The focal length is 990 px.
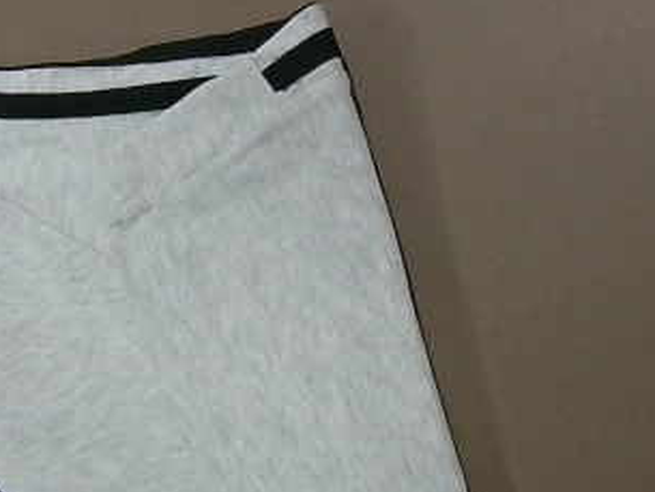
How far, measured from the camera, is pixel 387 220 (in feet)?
1.208

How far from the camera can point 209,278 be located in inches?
15.79

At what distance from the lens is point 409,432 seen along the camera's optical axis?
1.163ft

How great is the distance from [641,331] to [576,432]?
41 millimetres

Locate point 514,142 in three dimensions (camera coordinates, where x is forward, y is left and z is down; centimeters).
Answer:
(36.2, -6.9, -3.8)

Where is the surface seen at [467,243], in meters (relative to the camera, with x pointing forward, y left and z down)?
(0.365, -0.051, -0.001)

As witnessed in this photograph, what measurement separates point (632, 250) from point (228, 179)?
15.9 centimetres

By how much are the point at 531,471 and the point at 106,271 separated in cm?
19.2

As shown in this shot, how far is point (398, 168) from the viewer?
14.94 inches

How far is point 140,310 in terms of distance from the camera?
1.350ft

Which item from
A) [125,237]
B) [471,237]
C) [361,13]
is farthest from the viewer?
[125,237]

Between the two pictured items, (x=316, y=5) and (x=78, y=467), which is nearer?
(x=316, y=5)

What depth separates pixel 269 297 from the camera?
0.389 meters

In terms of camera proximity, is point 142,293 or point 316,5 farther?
point 142,293

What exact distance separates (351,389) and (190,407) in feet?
0.230

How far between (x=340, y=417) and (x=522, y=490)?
0.230ft

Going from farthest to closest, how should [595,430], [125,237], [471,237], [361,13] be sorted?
[125,237] > [361,13] > [471,237] > [595,430]

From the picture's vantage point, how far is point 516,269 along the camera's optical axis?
357mm

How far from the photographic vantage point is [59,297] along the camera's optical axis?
0.428m

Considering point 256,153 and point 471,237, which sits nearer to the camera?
point 471,237

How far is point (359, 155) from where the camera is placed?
37.2 cm

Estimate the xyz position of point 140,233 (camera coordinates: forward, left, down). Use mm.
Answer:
(416, 78, -5)

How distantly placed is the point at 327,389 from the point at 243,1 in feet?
0.543
